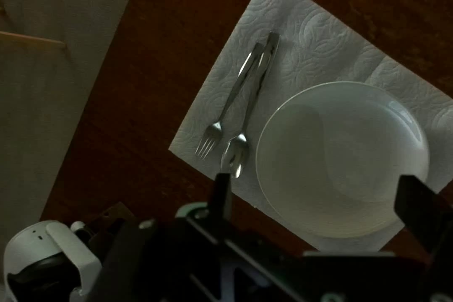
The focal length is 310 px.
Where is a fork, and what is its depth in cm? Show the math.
Location: (210, 141)
Endpoints: (201, 158), (259, 42)
Apparent span = sqrt((259 - 201)^2 + (158 - 42)^2) = 130 px
Actual span: about 18.5 cm
Distance from the camera = focal length * actual span / apparent span = 310 * 18.5 / 130 = 44.1 cm
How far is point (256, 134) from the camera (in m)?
0.438
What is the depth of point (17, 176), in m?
1.251
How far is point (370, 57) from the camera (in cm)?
37.9
